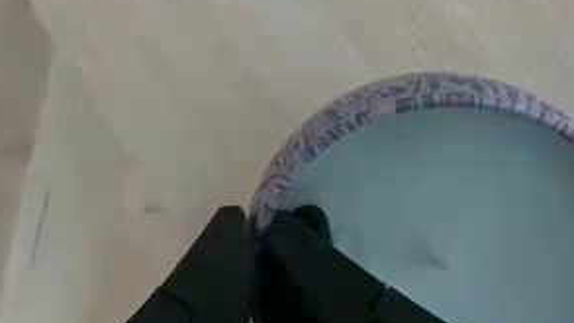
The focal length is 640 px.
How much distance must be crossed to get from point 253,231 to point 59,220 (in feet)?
0.689

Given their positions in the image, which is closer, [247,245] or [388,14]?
[247,245]

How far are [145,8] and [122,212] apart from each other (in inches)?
6.03

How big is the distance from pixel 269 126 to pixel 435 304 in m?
0.055

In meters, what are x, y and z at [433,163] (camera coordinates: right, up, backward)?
(0.026, 0.000, -0.119)

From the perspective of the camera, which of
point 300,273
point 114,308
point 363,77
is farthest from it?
point 114,308

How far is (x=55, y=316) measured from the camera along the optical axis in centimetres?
27.7

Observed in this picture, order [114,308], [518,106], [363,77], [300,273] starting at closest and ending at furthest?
1. [300,273]
2. [518,106]
3. [363,77]
4. [114,308]

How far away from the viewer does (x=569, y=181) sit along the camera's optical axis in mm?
121

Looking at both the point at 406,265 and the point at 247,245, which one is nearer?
the point at 247,245

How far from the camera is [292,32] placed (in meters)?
0.155

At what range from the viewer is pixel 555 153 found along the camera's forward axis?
12.1cm

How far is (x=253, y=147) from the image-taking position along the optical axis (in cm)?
15.0

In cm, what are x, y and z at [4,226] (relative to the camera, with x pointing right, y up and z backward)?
(-12.9, -3.0, -27.9)

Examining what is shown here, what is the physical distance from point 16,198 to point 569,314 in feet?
0.773

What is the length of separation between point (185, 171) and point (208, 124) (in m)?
0.012

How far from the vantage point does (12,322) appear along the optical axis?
274 mm

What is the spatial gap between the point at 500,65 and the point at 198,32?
7.3 centimetres

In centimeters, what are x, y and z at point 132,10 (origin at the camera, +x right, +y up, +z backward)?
(-3.8, 3.7, -15.2)

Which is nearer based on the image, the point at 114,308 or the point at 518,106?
the point at 518,106

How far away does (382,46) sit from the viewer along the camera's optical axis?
6.20 inches

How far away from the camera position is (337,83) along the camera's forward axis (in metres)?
0.155

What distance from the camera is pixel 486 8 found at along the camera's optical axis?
0.162 m
